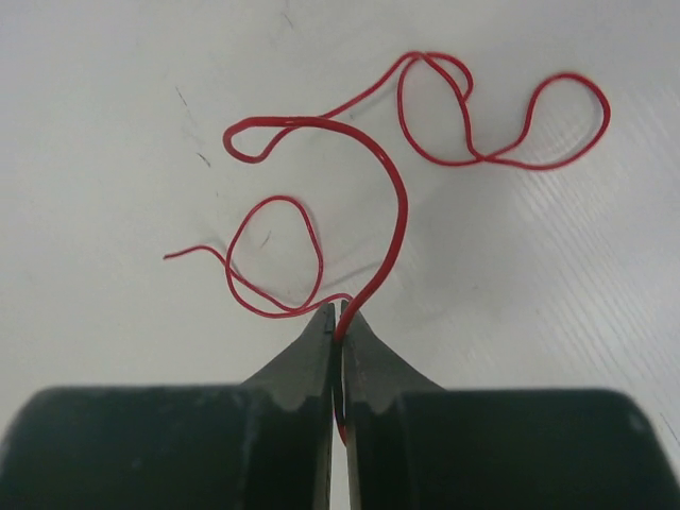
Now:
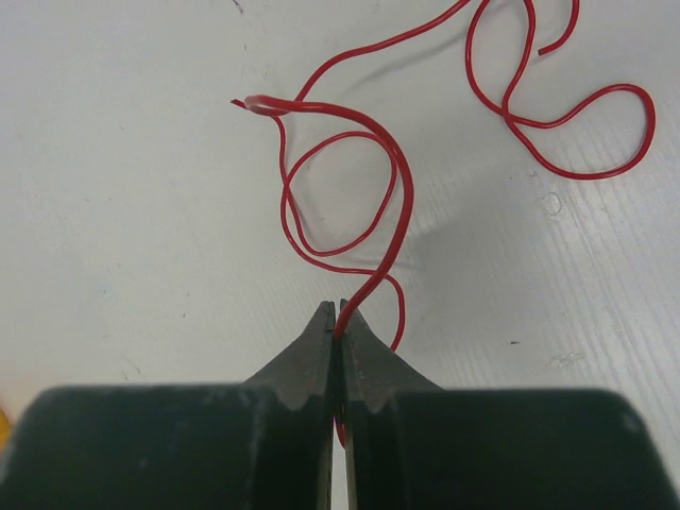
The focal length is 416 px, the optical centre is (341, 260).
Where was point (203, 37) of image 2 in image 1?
[179, 186]
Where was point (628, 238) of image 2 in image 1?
[558, 333]
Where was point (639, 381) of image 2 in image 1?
hidden
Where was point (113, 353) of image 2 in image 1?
hidden
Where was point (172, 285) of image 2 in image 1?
hidden
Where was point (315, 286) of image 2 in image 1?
hidden
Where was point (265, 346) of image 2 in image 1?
hidden
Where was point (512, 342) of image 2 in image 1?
hidden
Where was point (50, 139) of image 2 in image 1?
[56, 275]
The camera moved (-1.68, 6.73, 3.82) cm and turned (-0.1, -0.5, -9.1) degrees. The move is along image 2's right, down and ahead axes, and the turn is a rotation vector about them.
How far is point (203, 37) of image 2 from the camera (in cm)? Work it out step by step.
Match in image 1: (179, 186)
Lens distortion: small
Corrected for the turn = (179, 186) rotated by (0.1, 0.5, 9.1) degrees = (197, 161)
Disparity in y = 161 - 37 = 124 px
Pixels from centre = 161 - 260 = -99 px
Depth = (focal length * move down - pixels from centre * move ahead) / disparity = (416 * 6.73 - (-99) * 3.82) / 124 = (2799.68 - (-378.18)) / 124 = 3177.86 / 124 = 25.6 cm
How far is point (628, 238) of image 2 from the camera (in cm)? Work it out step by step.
Match in image 1: (558, 333)
Lens distortion: small
Corrected for the turn = (558, 333) rotated by (0.1, 0.5, 9.1) degrees = (548, 366)
Disparity in y = 366 - 238 = 128 px
Pixels from centre = 366 - 260 = 106 px
Depth = (focal length * move down - pixels from centre * move ahead) / disparity = (416 * 6.73 - 106 * 3.82) / 128 = (2799.68 - 404.92) / 128 = 2394.76 / 128 = 18.7 cm
